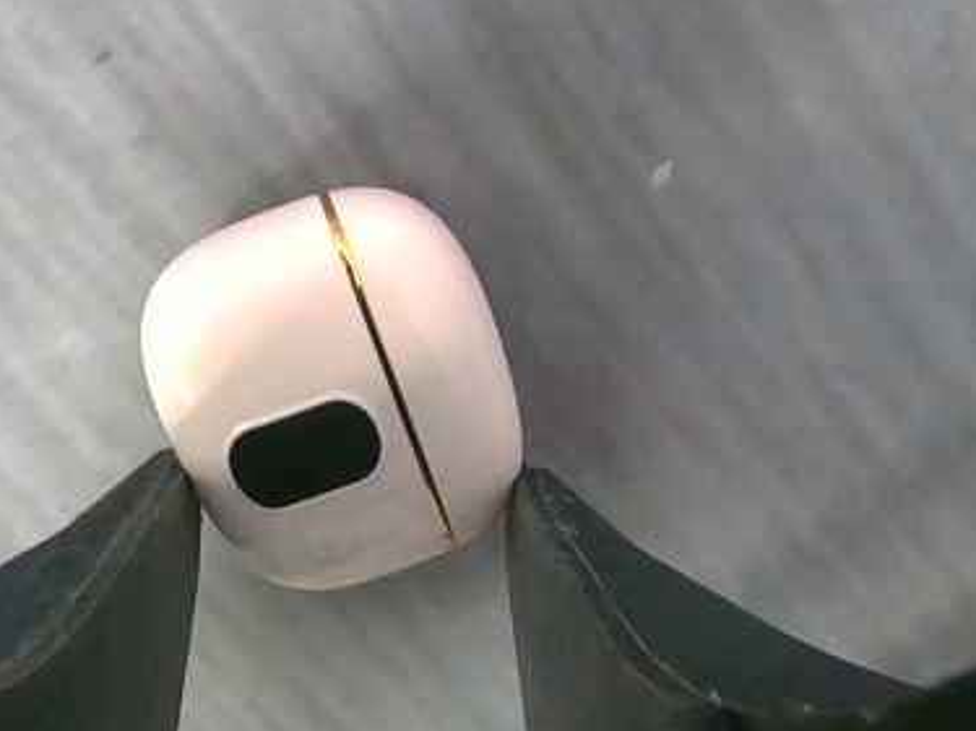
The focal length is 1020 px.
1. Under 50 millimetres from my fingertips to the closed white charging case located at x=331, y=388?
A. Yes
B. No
A.
